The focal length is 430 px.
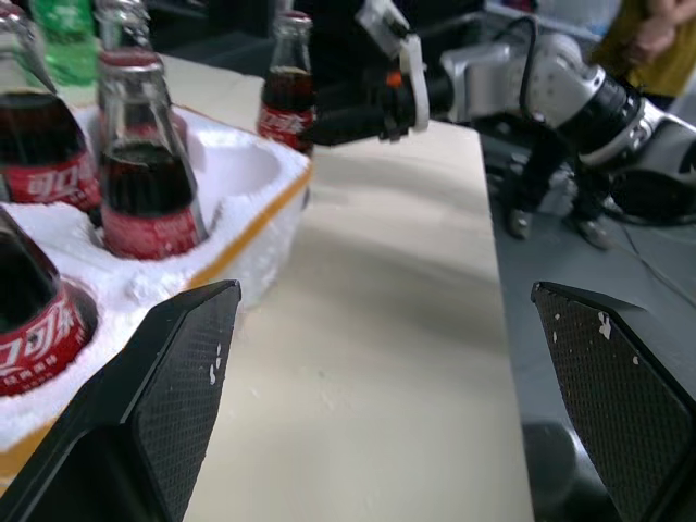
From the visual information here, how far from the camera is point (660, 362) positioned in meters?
0.063

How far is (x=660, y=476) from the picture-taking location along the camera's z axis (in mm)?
62

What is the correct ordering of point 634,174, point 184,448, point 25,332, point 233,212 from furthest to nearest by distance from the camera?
point 634,174 → point 233,212 → point 25,332 → point 184,448

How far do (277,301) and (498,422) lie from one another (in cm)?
18.0

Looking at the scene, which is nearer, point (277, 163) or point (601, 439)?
point (601, 439)

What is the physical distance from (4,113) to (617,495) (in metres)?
0.286

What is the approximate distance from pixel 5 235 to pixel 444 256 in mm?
342

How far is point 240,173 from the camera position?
0.313 m

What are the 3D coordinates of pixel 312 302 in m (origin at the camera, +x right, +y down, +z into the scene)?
(-0.028, 0.031, 0.338)

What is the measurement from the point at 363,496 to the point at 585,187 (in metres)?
0.348

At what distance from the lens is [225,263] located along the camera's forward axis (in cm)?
23.9

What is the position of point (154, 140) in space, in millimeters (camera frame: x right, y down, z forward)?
(-92, -59, 204)

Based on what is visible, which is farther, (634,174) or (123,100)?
(634,174)

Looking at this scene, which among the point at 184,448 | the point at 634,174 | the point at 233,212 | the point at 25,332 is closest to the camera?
the point at 184,448

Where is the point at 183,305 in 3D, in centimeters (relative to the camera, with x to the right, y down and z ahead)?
(-3.0, 0.8, 7.8)

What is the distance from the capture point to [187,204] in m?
0.227

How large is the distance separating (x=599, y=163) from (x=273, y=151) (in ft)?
0.938

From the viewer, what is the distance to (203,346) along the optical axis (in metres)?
0.078

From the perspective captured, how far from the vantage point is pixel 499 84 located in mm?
375

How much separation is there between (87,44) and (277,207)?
1.438 ft

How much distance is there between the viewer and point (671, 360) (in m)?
0.064

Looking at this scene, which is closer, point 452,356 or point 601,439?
point 601,439

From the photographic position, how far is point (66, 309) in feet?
0.578
